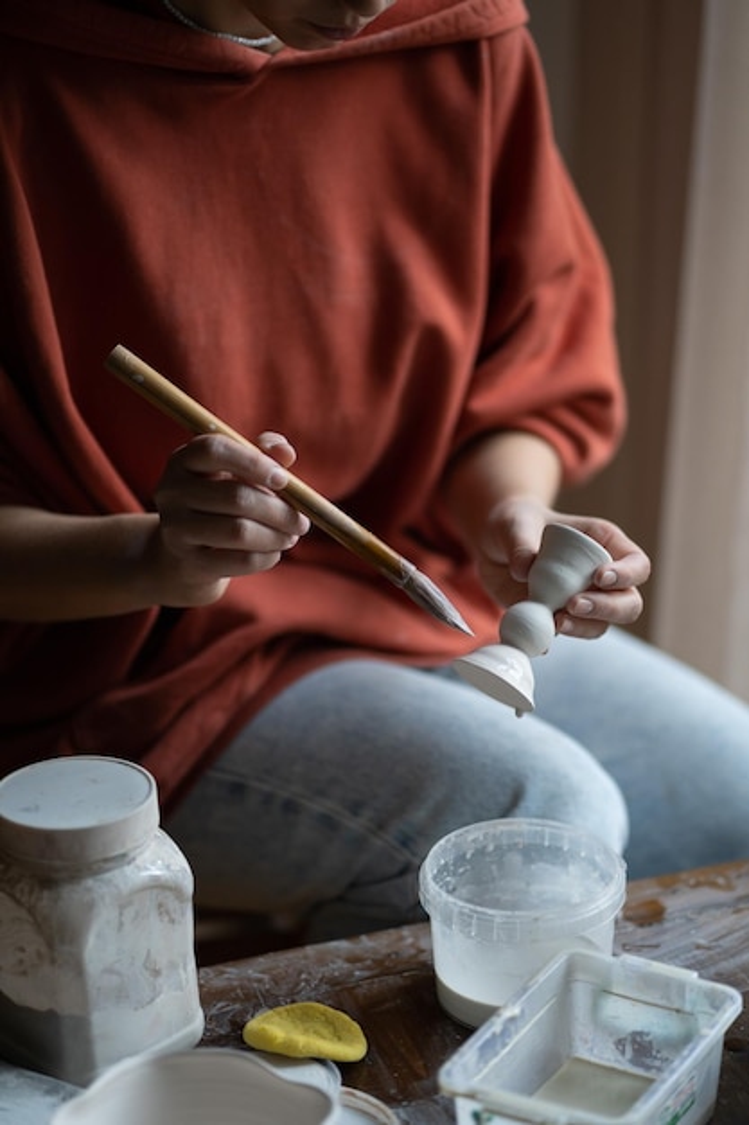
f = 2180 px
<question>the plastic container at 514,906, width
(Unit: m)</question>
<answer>0.12 metres</answer>
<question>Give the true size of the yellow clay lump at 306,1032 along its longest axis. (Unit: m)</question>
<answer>0.07 metres</answer>
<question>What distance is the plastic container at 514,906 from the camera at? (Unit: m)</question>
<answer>1.28 metres</answer>
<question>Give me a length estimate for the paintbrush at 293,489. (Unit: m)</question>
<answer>0.26 metres</answer>
